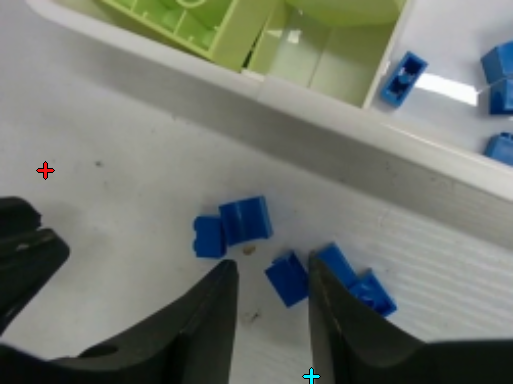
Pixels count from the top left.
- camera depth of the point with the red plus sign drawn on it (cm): 18.4
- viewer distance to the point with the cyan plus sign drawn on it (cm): 16.4
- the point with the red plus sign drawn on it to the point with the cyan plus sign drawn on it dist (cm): 13.7
